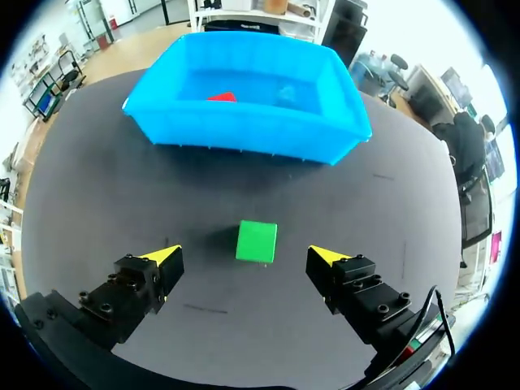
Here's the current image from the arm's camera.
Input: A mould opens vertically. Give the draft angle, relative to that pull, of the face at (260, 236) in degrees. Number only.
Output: 89
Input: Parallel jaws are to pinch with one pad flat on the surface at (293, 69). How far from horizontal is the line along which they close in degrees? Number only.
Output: 4
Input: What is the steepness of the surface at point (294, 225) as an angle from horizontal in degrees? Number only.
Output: 0
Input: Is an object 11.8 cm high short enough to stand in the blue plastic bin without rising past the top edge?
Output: no
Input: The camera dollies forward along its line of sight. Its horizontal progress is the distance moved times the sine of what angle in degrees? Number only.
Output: 17
